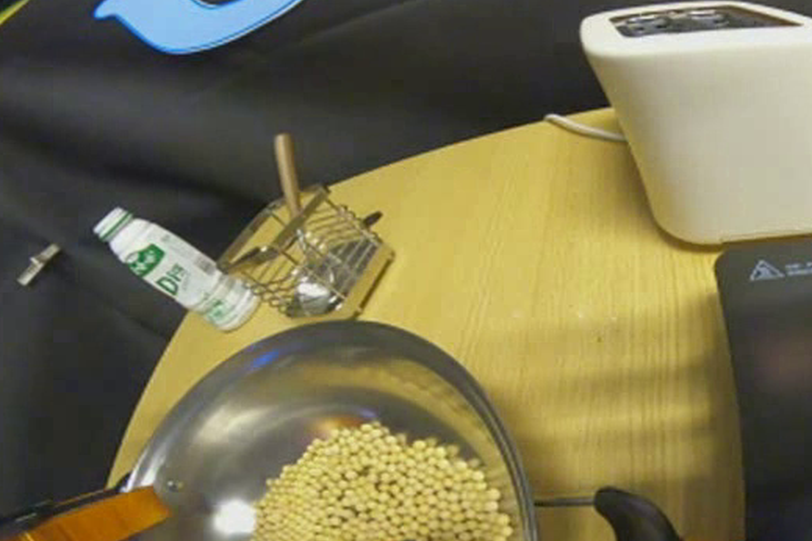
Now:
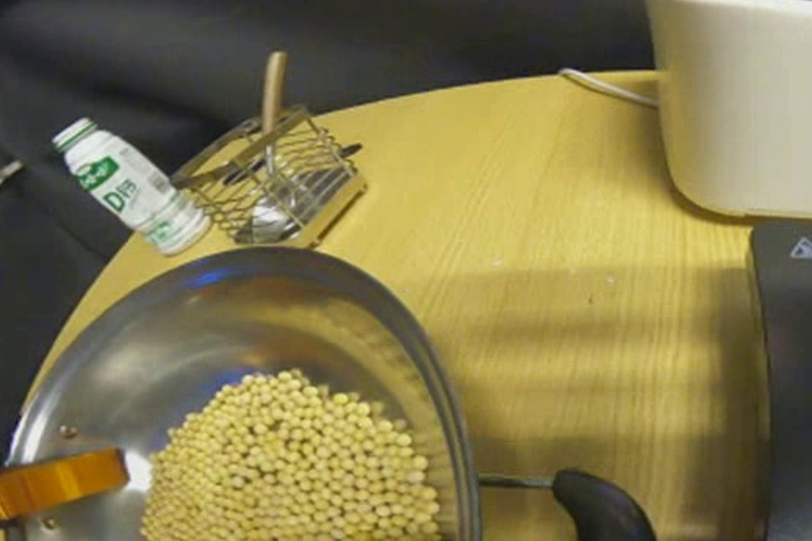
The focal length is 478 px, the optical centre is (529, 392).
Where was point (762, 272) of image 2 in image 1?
[727, 298]
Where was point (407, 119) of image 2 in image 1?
[416, 182]
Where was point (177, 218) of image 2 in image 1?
[228, 297]
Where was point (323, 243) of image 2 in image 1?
[365, 310]
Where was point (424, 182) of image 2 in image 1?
[444, 245]
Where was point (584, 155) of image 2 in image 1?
[578, 200]
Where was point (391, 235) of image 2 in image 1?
[423, 296]
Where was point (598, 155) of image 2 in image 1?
[590, 199]
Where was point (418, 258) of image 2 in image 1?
[450, 315]
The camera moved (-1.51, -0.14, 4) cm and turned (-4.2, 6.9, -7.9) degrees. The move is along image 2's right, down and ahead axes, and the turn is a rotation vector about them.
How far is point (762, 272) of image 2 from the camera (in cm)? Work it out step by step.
In image 1: (727, 298)
Lens distortion: too large to triangulate
Depth ~ 14.8 cm
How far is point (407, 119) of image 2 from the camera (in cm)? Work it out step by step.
In image 1: (416, 182)
Lens distortion: too large to triangulate
Depth ~ 35.4 cm
